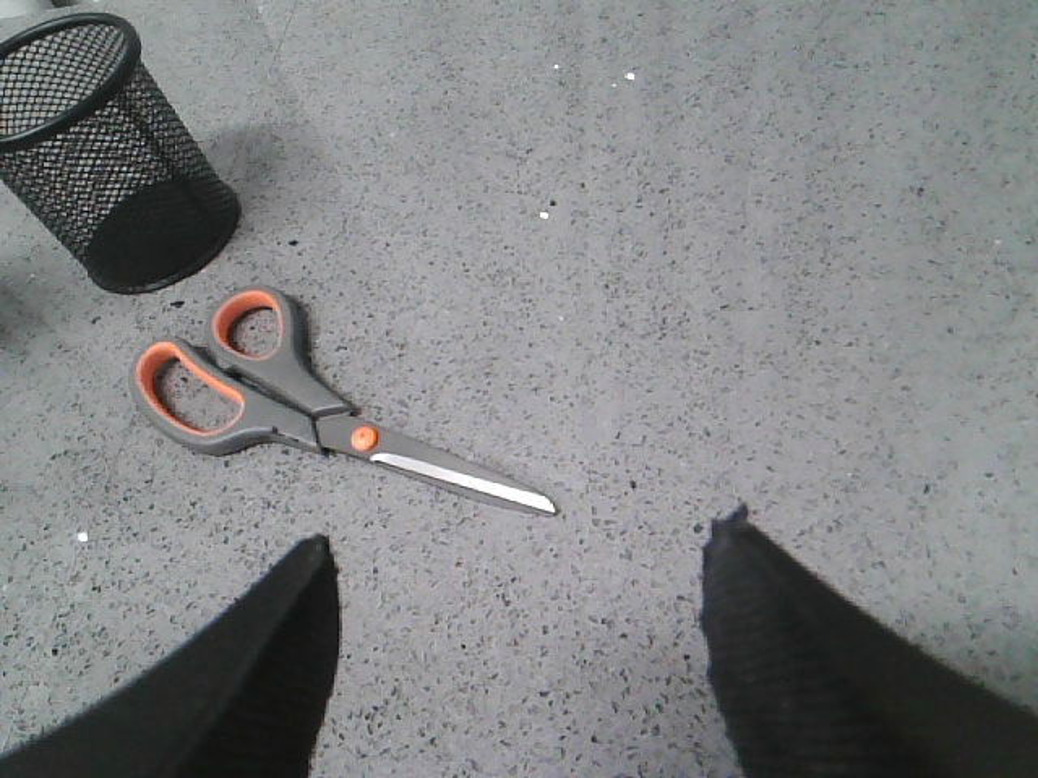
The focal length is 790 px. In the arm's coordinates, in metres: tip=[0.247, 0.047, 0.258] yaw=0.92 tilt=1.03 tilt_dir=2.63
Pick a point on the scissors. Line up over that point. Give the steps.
Scissors: at (286, 406)
Where the gripper would land: (649, 775)
Offset right in the image: about -0.126 m
Offset up in the image: about 0.140 m
Image right, in the arm's axes = (cos(yaw), sin(yaw)) = (cos(0.92), sin(0.92)) = (0.606, 0.796)
Image up, in the arm's axes = (-sin(yaw), cos(yaw)) = (-0.796, 0.606)
Move = offset right * image right + offset up * image up = -0.126 * (0.606, 0.796) + 0.140 * (-0.796, 0.606) = (-0.188, -0.015) m
New position = tip + move = (0.247, 0.047) + (-0.188, -0.015) = (0.059, 0.032) m
Length of the move = sqrt((-0.188)^2 + (-0.015)^2) = 0.189 m
Lined up before moving (within 0.02 m)? 0.189 >= 0.02, so no
